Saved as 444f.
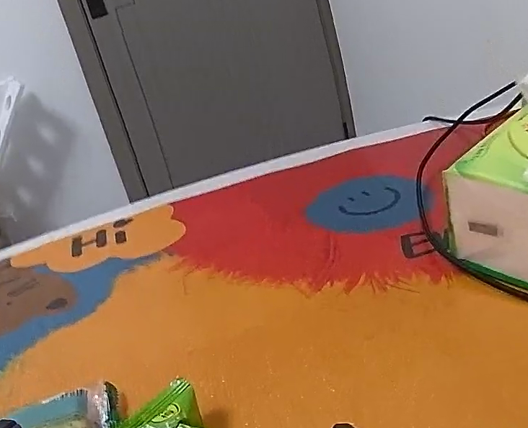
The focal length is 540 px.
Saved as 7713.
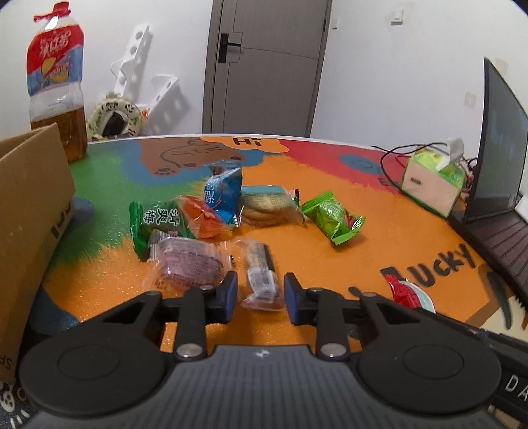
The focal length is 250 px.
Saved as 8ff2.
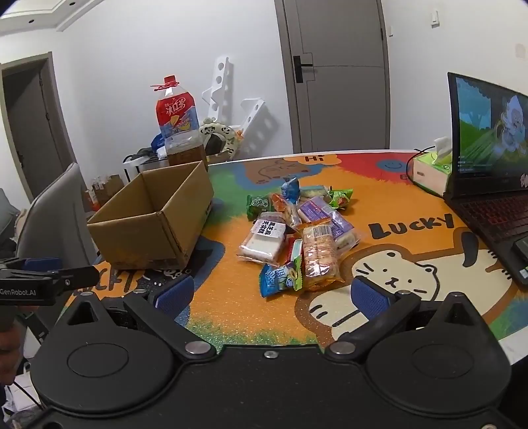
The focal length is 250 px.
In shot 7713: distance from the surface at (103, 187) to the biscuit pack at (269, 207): 21 cm.
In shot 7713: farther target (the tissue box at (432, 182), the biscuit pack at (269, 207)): The tissue box.
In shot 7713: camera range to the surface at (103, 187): 26 cm.
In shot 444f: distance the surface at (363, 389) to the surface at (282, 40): 174 cm.
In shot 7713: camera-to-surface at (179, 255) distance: 15 cm.
